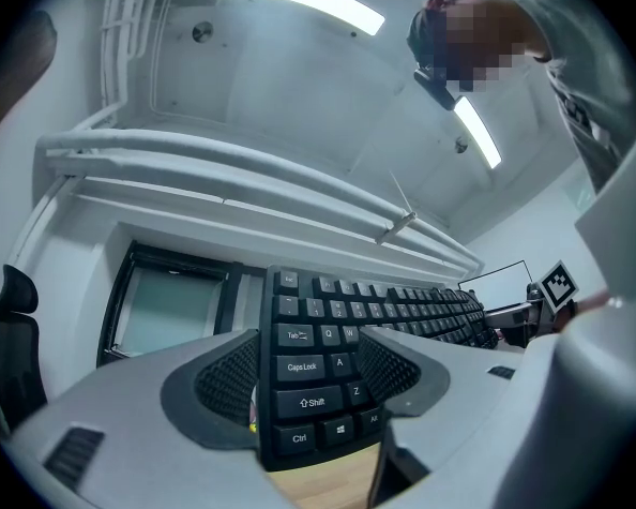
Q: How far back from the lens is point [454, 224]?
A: roughly 2607 millimeters
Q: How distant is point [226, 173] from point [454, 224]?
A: roughly 3705 millimeters
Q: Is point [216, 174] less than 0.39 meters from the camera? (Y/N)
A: N
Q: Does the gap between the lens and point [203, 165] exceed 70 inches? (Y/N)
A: N
